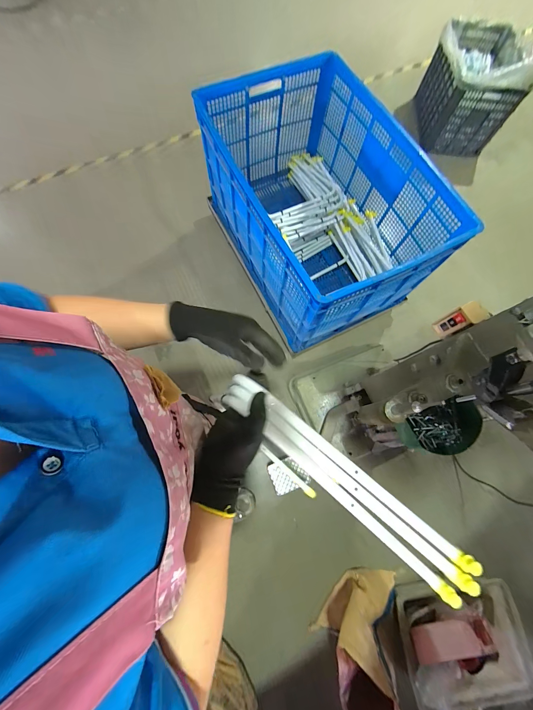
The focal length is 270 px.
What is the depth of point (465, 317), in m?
0.610
